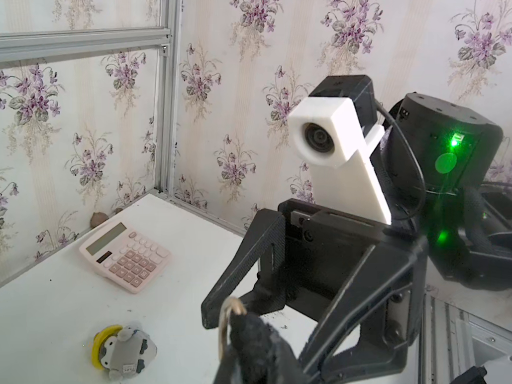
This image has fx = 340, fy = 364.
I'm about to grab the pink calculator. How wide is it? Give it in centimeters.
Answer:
15.0 cm.
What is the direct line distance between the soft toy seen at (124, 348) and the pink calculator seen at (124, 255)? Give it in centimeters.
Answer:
22.9 cm.
